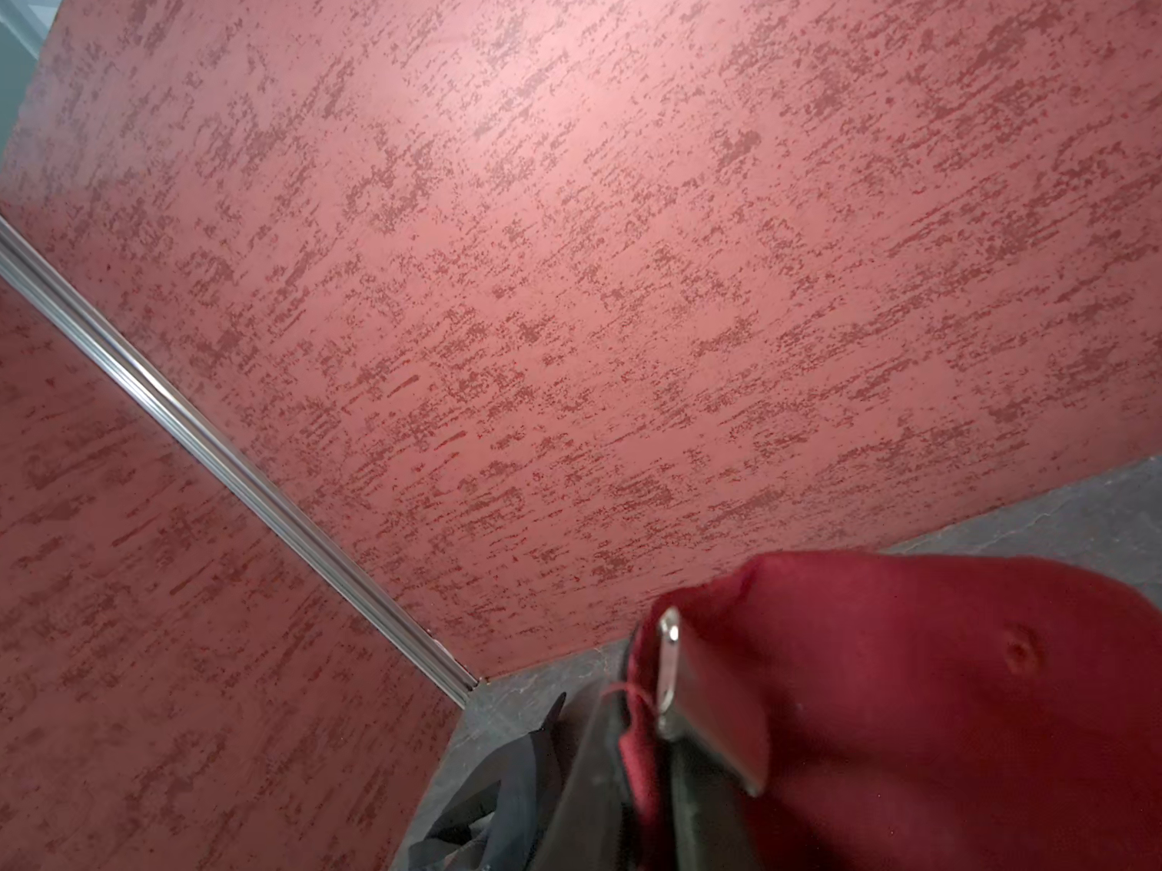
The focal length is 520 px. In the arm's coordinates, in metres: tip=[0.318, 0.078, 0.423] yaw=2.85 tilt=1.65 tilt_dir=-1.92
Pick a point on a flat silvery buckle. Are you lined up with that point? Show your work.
Flat silvery buckle: at (692, 700)
Spot straight below the gripper: (653, 712)
Offset right in the picture ≈ 0.013 m
Offset up in the picture ≈ -0.010 m (measured in the arm's xy plane; from this camera angle, the point appears above the landing spot)
Picture right, in the arm's axes = (cos(yaw), sin(yaw)) = (cos(2.85), sin(2.85)) = (-0.958, 0.287)
Picture up, in the arm's axes = (-sin(yaw), cos(yaw)) = (-0.287, -0.958)
Move = offset right · picture right + offset up · picture up = 0.013 · (-0.958, 0.287) + (-0.010) · (-0.287, -0.958) = (-0.010, 0.013) m
Goal = tip + move = (0.318, 0.078) + (-0.010, 0.013) = (0.308, 0.091) m
Length of the move = √((-0.010)² + 0.013²) = 0.016 m
Lined up (within 0.02 m)? 0.016 < 0.02, so yes
